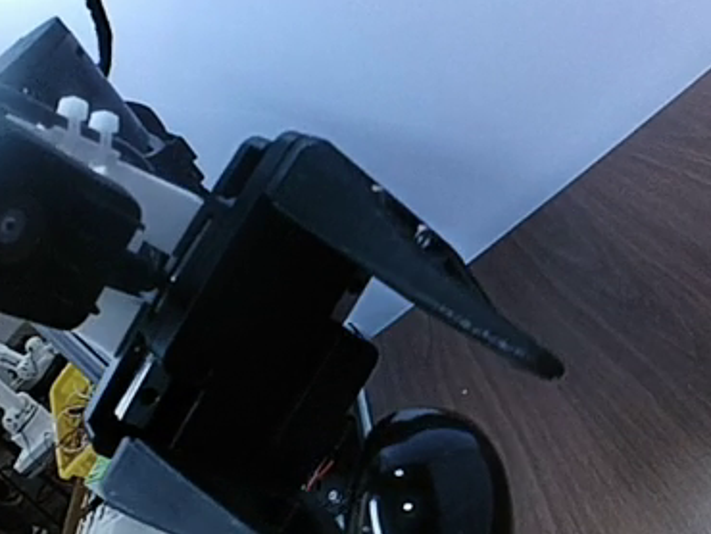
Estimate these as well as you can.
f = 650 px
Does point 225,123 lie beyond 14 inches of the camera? Yes.
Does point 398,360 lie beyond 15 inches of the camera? Yes.
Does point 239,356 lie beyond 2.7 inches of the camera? Yes.
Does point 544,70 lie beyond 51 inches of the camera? No.
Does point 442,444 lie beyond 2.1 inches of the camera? Yes.
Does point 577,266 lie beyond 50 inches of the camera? No.
